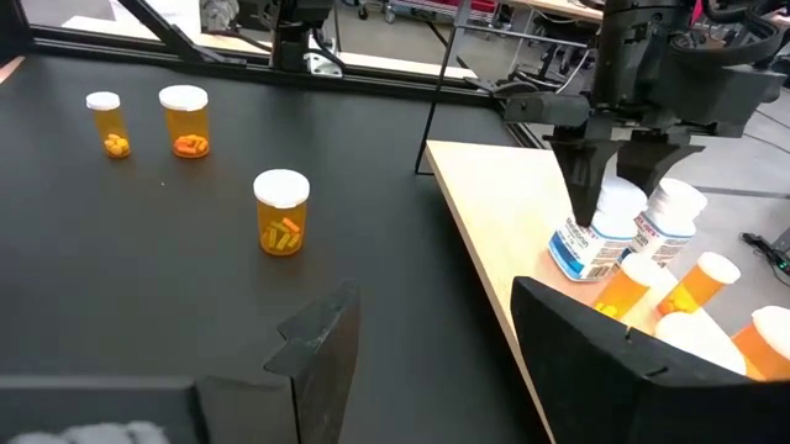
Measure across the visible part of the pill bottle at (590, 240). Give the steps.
Actual size ≈ 8.8 cm
Endpoints: (566, 274), (632, 185)
Apparent size = √((632 - 566)² + (274 - 185)²) = 111 px
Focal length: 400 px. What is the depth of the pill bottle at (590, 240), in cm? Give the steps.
Distance = focal length × actual size / apparent size = 400 × 8.8 / 111 = 31.7 cm
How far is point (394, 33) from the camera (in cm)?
353.7
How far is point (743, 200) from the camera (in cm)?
247.2
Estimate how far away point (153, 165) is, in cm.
41.9
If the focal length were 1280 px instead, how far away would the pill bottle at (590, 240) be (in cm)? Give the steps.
Distance = focal length × actual size / apparent size = 1280 × 8.8 / 111 = 101.5 cm
